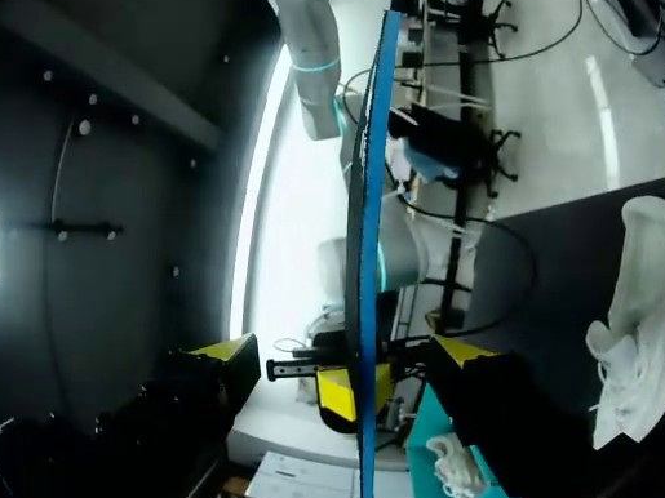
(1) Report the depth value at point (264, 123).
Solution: Roughly 2.72 meters
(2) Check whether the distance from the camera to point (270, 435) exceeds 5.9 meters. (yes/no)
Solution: No
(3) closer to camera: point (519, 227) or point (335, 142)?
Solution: Point (519, 227)
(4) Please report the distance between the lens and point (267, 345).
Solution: Roughly 3.34 meters
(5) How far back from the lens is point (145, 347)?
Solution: Roughly 2.32 meters
